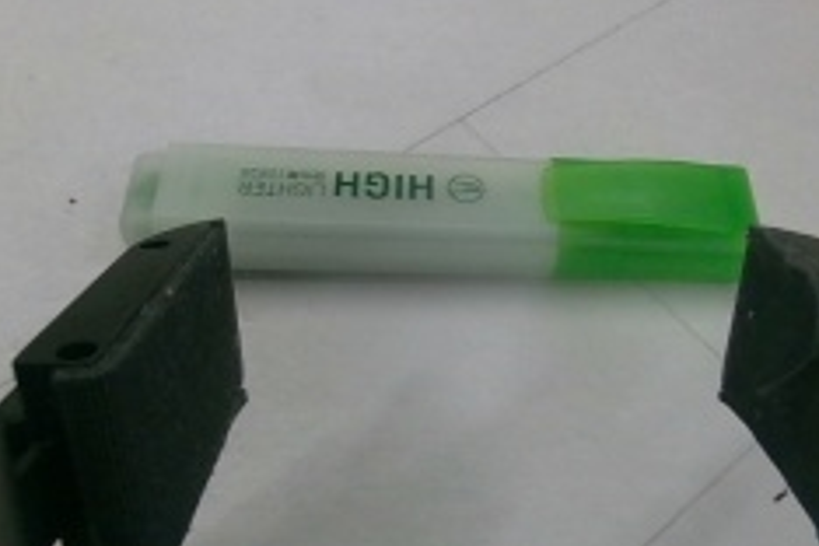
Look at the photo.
**How wide does the hand have to open to take the green cap (m)?**
0.023 m

**how long is the green cap
Give it in m.**
0.040 m

